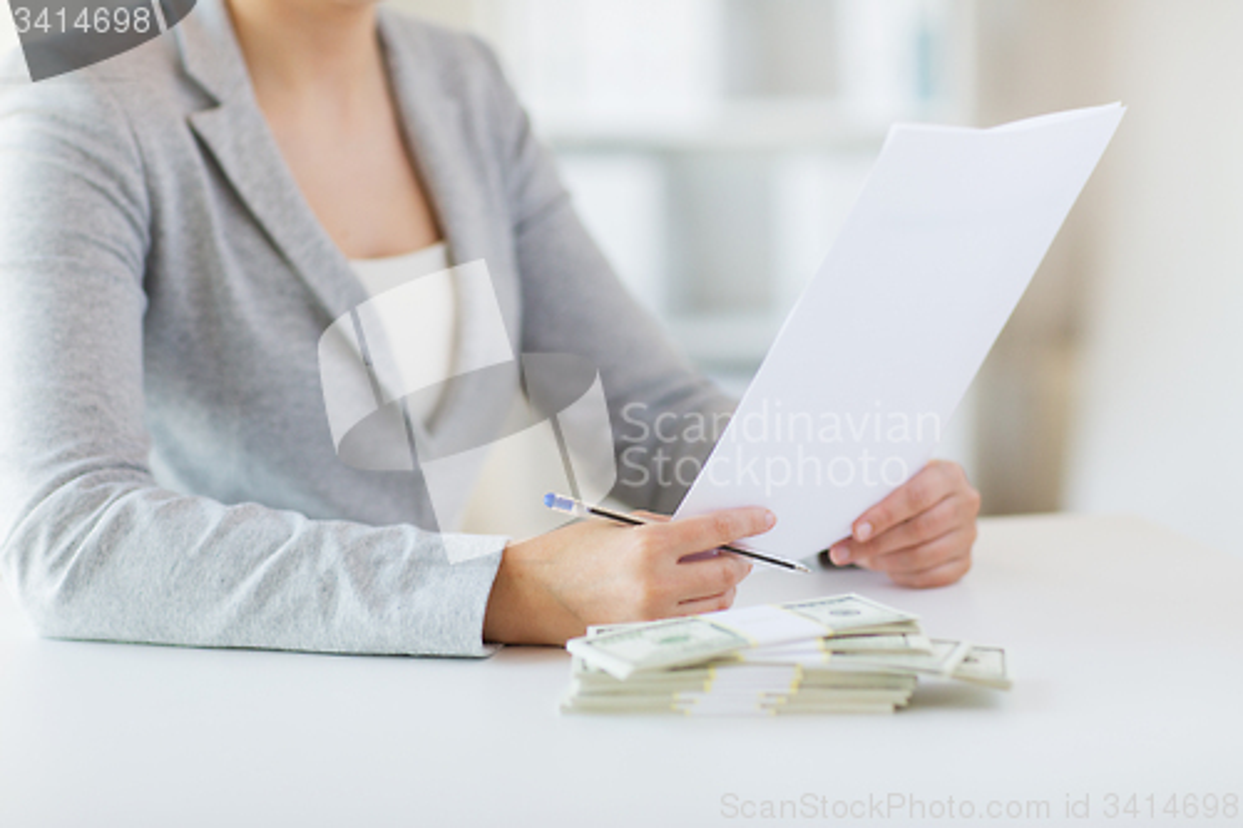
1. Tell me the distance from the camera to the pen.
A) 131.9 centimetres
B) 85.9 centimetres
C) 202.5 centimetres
B
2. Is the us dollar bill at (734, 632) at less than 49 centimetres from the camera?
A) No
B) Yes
A
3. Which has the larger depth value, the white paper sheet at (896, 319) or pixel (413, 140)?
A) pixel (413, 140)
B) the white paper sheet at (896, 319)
A
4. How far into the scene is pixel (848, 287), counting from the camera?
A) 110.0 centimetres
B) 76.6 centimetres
B
